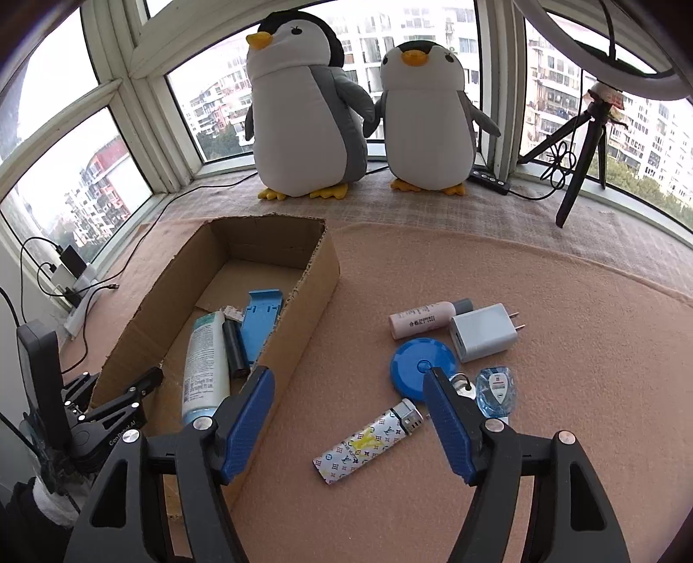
Looking at point (232,265) and the cream tube seen at (204,364), the one further back is point (232,265).
The picture puts the patterned lighter seen at (368,442) at a depth of 6.4 in.
The black cylinder seen at (234,347) and the pink bottle seen at (425,323) are 6.2 in apart.
For the pink bottle seen at (425,323) versus point (328,502), closer to the camera is point (328,502).
Comparing the cardboard box seen at (321,277) with the key seen at (464,386), the nearer to the camera is the key.
